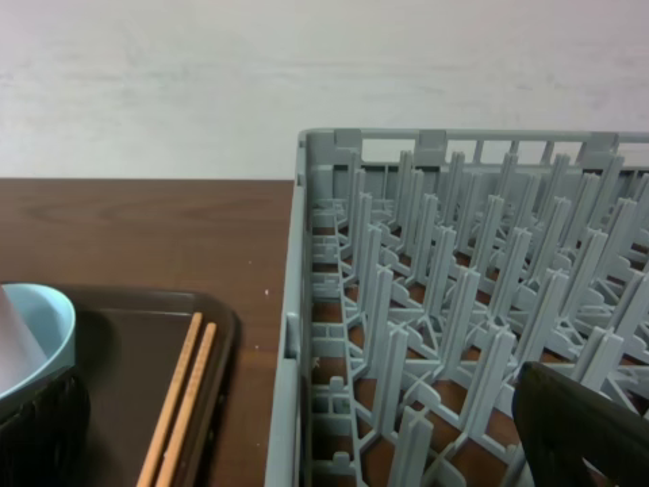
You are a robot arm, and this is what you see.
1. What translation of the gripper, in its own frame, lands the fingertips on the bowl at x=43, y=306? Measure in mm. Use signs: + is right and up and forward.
-180, -102, 195
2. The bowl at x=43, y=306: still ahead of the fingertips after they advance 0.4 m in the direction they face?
no
